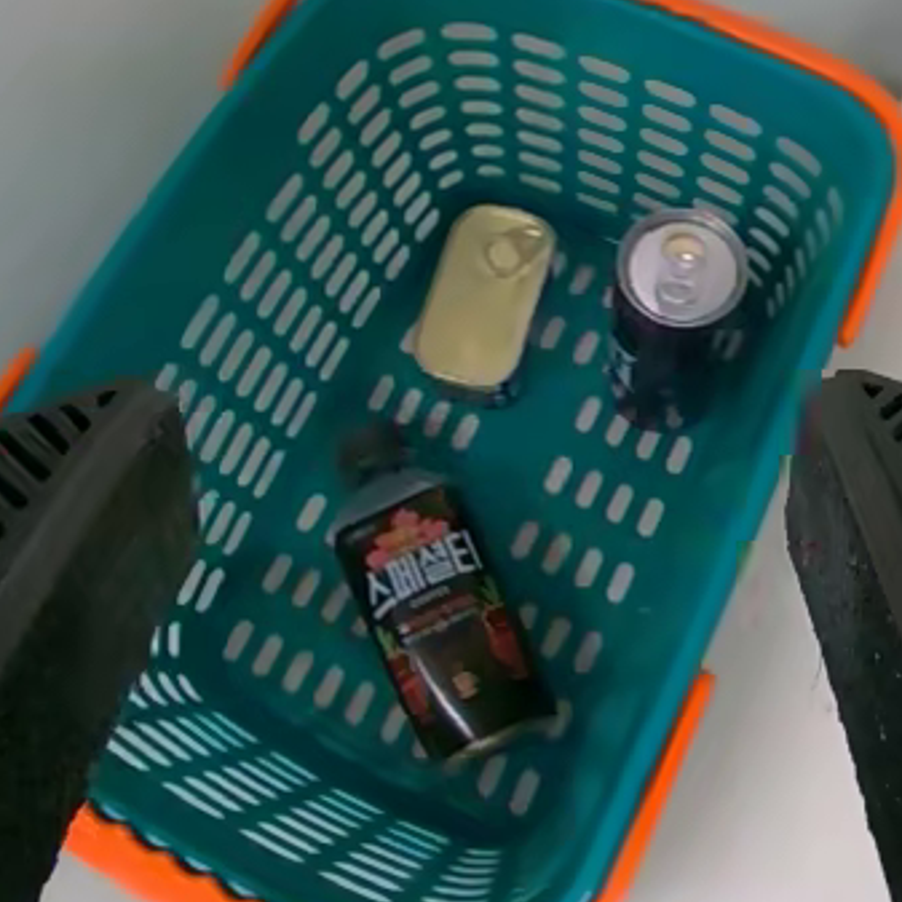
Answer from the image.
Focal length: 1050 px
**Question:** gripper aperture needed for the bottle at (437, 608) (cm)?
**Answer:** Approx. 6.0 centimetres

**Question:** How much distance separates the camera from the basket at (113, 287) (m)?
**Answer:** Approx. 0.390 metres

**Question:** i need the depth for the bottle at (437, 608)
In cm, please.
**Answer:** Approx. 46.7 centimetres

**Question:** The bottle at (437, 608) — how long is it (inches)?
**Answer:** Approx. 6.4 inches

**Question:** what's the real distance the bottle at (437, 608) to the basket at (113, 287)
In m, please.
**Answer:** Approx. 0.197 metres

